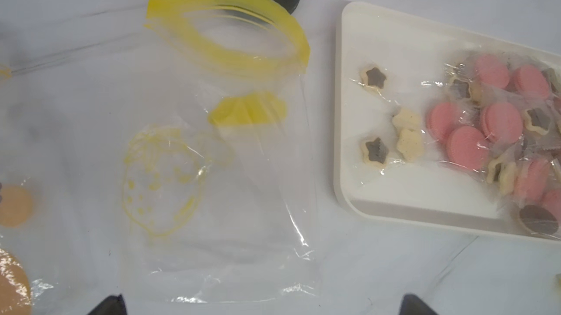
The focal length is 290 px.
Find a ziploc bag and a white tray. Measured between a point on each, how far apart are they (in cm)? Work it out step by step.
Ziploc bag: at (219, 207), depth ≈ 25.0 cm
White tray: at (422, 192), depth ≈ 28.8 cm
Gap across the image ≈ 19.4 cm
Depth gap = 28.8 - 25.0 = 3.8 cm
Distance = sqrt(gap across the image^2 + depth gap^2) = sqrt(19.4^2 + 3.8^2) = 19.8 cm
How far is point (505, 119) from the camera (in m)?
0.295
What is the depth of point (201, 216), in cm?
24.5
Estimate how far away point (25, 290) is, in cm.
20.8
